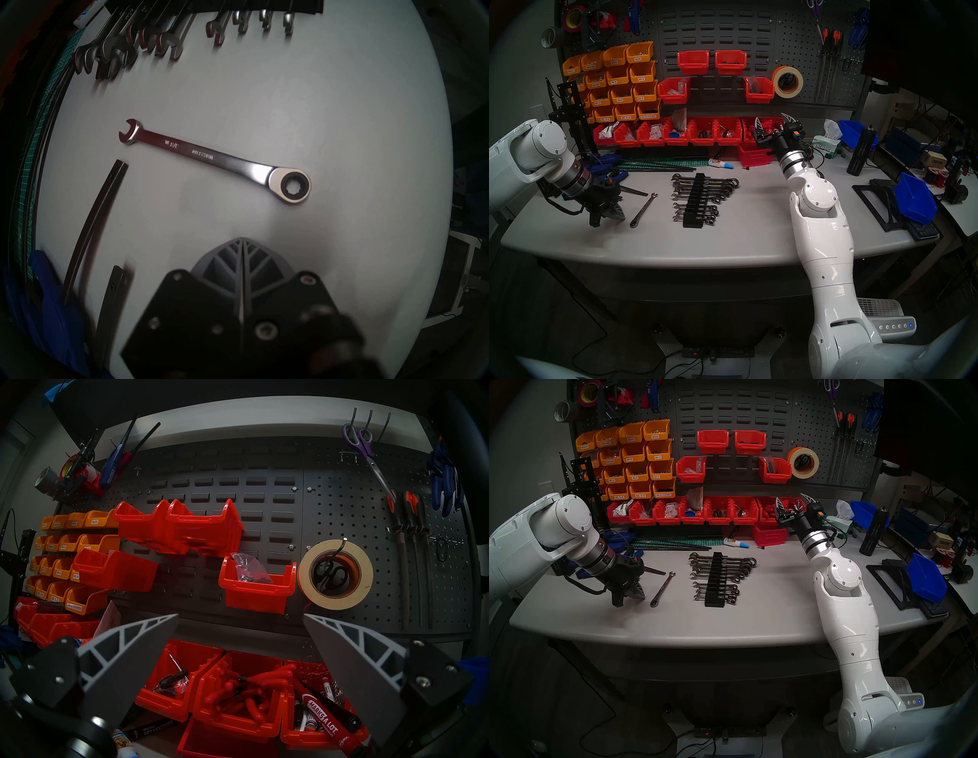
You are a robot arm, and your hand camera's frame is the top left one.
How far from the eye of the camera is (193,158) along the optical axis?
13.0 cm

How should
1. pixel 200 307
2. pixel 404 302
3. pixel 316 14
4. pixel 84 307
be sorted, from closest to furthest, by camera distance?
1. pixel 200 307
2. pixel 404 302
3. pixel 316 14
4. pixel 84 307

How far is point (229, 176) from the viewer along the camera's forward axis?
12.8cm

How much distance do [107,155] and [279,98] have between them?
0.154m

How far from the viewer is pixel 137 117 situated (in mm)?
150

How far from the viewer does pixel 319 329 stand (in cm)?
5.2

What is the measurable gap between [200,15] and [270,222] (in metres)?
0.197

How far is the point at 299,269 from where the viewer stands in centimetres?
11.3

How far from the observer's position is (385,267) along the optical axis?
102mm

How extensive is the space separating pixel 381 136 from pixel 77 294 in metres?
0.296

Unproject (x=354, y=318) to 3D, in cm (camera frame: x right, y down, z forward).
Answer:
(7.0, 8.2, 10.3)

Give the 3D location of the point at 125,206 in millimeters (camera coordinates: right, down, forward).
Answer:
(-97, 13, 144)

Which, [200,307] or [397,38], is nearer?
[200,307]

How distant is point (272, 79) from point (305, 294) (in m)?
0.133

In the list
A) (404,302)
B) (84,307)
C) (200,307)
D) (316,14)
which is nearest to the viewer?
(200,307)

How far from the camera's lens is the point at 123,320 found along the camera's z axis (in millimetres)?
136

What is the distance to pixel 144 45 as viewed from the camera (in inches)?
5.15

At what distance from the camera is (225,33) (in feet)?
0.458

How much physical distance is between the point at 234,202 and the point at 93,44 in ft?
0.678

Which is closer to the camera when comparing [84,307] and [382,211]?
[382,211]

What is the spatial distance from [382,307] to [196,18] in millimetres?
276

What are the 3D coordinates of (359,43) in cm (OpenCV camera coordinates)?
(8.8, -11.1, 11.6)
